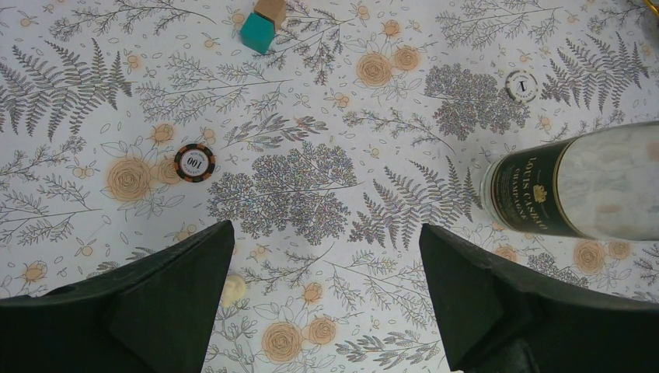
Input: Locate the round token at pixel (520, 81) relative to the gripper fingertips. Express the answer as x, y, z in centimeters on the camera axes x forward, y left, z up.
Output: (24.0, -22.5, 14.7)
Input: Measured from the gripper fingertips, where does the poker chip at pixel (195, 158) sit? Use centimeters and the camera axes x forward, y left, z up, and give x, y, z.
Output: (18.5, 13.4, 5.0)
